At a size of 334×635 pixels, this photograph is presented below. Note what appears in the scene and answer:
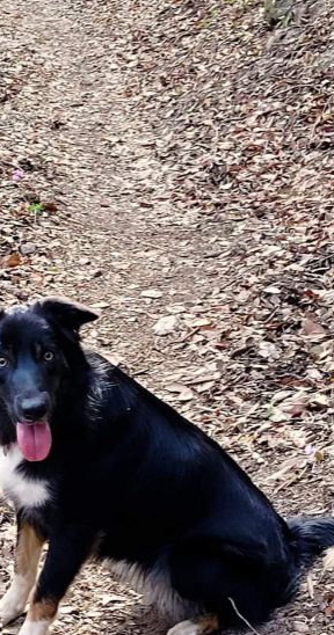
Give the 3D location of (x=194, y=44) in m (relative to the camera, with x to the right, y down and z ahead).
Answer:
(0.35, -3.53, 12.89)

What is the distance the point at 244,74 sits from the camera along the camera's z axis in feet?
36.9

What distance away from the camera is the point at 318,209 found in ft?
27.1

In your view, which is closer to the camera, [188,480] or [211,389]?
[188,480]

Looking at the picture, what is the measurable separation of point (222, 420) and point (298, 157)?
12.3 feet

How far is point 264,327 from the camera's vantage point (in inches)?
276

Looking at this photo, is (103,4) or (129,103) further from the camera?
(103,4)

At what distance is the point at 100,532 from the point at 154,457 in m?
0.43

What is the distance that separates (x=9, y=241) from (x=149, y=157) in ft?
9.16

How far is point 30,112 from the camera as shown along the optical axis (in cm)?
1177

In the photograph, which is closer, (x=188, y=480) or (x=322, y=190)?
(x=188, y=480)

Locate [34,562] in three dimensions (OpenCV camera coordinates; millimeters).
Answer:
(-619, 1145, 4478)

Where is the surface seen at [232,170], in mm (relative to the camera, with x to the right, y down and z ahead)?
(633, -1423, 9628)

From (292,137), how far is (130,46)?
5.32 metres

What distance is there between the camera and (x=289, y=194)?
28.9 ft

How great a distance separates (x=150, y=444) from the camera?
4528 millimetres

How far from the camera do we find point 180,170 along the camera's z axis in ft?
33.4

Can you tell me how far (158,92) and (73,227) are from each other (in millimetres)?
3806

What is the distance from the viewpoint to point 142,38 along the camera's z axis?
46.4 ft

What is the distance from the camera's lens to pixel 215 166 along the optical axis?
987 cm

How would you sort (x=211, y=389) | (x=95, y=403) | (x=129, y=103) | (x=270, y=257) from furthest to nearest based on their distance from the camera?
(x=129, y=103) > (x=270, y=257) > (x=211, y=389) > (x=95, y=403)

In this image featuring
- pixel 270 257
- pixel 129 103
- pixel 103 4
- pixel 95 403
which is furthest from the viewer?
pixel 103 4

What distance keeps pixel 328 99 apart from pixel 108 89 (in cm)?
423
